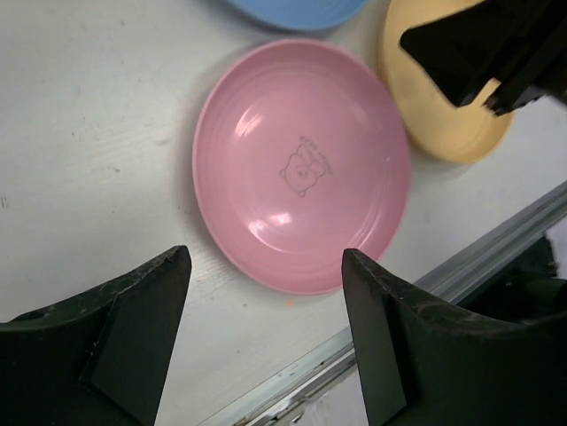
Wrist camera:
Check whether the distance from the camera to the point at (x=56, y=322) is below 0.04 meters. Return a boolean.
False

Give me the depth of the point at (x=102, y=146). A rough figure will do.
The camera is 0.23 meters from the point at (x=102, y=146).

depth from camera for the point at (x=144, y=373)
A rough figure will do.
Approximately 0.10 meters.

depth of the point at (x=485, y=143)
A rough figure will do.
Roughly 0.38 meters from the viewpoint.

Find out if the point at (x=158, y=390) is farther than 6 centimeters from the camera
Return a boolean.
True

